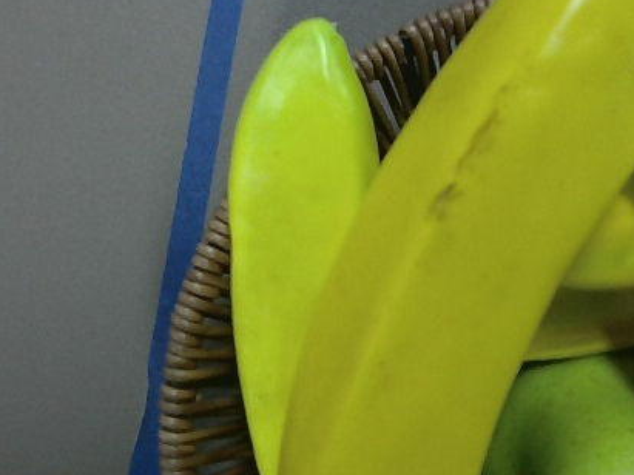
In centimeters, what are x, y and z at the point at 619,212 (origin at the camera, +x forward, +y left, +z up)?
(14.9, -6.3, 0.5)

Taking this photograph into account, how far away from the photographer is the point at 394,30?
0.755ft

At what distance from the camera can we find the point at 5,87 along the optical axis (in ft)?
0.741

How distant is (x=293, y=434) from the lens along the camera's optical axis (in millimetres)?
132

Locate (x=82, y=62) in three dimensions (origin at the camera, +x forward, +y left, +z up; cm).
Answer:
(22.7, 7.5, 5.6)

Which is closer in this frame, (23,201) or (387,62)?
(387,62)

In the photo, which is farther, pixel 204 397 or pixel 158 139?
pixel 158 139

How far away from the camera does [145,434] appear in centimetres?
22.9

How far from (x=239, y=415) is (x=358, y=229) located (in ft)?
0.294

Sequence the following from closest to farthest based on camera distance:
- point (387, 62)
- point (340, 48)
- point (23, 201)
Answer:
point (340, 48), point (387, 62), point (23, 201)

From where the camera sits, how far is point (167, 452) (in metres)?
0.186

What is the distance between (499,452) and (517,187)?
7.4 centimetres

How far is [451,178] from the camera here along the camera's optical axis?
4.58 inches

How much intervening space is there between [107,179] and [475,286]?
146 millimetres

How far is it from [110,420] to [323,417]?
0.411 ft

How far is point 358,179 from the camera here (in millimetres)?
158

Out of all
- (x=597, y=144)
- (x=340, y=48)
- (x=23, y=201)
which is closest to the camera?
(x=597, y=144)

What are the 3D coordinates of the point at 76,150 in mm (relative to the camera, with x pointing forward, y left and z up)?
(227, 77, 28)

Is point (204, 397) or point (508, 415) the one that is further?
point (204, 397)

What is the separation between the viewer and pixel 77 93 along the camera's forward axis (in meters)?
0.227

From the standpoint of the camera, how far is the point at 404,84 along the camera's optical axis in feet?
0.634
